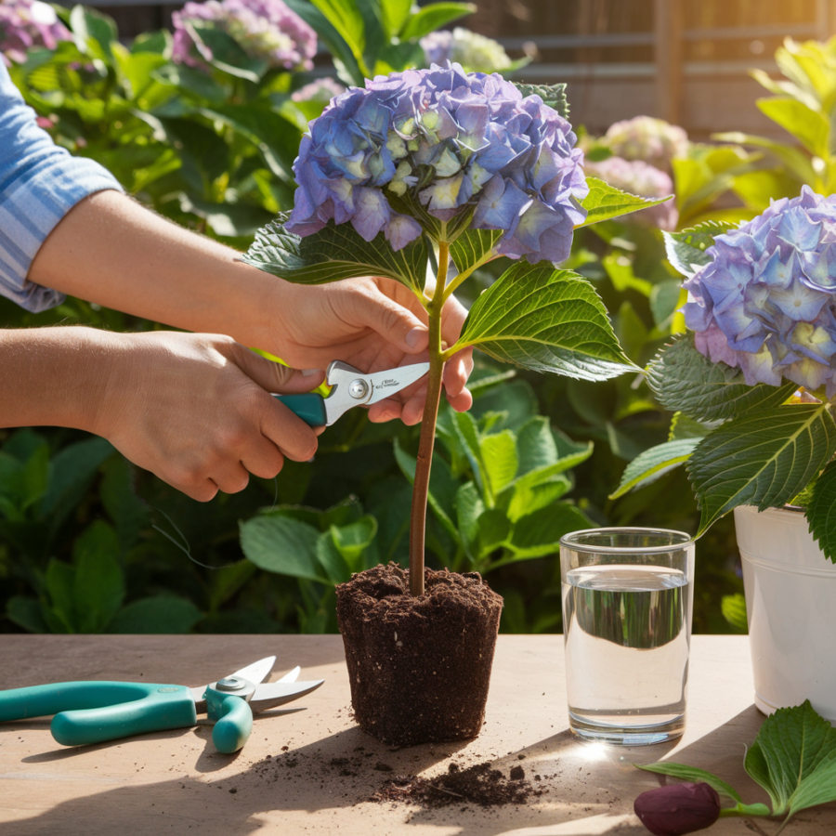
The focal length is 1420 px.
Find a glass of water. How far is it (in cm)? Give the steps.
Position in the image: (627, 632)
Edge pixels: (627, 529), (629, 745)
Apparent span = sqrt((629 - 627)^2 + (745 - 529)^2) = 216 px
True span ≈ 11.7 cm
Distance from the camera = focal length * true span / apparent span = 1420 * 11.7 / 216 = 76.9 cm
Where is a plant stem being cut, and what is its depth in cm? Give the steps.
Position in the image: (426, 427)
Edge pixels: (412, 592), (443, 241)
Apparent span = sqrt((443 - 412)^2 + (592 - 241)^2) = 352 px
True span ≈ 19.6 cm
Distance from the camera = focal length * true span / apparent span = 1420 * 19.6 / 352 = 79.1 cm
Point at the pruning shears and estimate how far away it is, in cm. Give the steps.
Position in the image: (349, 392)
Edge pixels: (290, 409), (427, 366)
Apparent span = sqrt((427 - 290)^2 + (409 - 366)^2) = 144 px
True span ≈ 8.4 cm
Distance from the camera = focal length * true span / apparent span = 1420 * 8.4 / 144 = 82.8 cm
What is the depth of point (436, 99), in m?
0.708
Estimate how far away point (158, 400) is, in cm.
85.5
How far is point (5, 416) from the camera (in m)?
0.857
